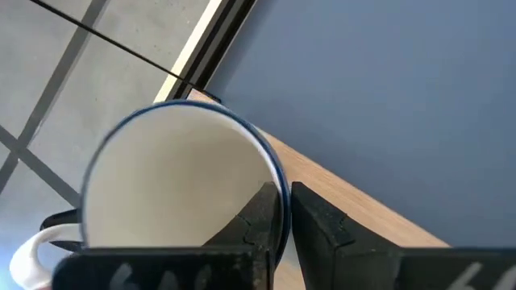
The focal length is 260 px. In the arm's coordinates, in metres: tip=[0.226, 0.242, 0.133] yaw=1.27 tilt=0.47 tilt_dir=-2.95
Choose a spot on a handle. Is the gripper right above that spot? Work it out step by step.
Handle: pixel (31, 276)
Where the gripper would land: (306, 176)
Gap right in the image ≈ -0.125 m
Gap up in the image ≈ -0.043 m
Image right, in the arm's axes = (cos(yaw), sin(yaw)) = (cos(1.27), sin(1.27)) = (0.296, 0.955)
Image up, in the arm's axes = (-sin(yaw), cos(yaw)) = (-0.955, 0.296)
Move = gap right × image right + gap up × image up = -0.125 × (0.296, 0.955) + (-0.043) × (-0.955, 0.296) = (0.004, -0.132) m
Goal = tip + move = (0.226, 0.242) + (0.004, -0.132) = (0.230, 0.110) m
Length of the move = √(0.004² + (-0.132)²) = 0.132 m
Lined up (within 0.02 m)? 0.132 ≥ 0.02, so no
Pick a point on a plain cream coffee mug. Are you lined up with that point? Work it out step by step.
Plain cream coffee mug: pixel (183, 163)
Where the gripper would land: (306, 176)
Gap right in the image ≈ -0.055 m
Gap up in the image ≈ 0.012 m
Image right, in the arm's axes = (cos(yaw), sin(yaw)) = (cos(1.27), sin(1.27)) = (0.296, 0.955)
Image up, in the arm's axes = (-sin(yaw), cos(yaw)) = (-0.955, 0.296)
Move = gap right × image right + gap up × image up = -0.055 × (0.296, 0.955) + 0.012 × (-0.955, 0.296) = (-0.028, -0.049) m
Goal = tip + move = (0.226, 0.242) + (-0.028, -0.049) = (0.198, 0.193) m
Length of the move = √((-0.028)² + (-0.049)²) = 0.056 m
Lined up (within 0.02 m)? 0.056 ≥ 0.02, so no
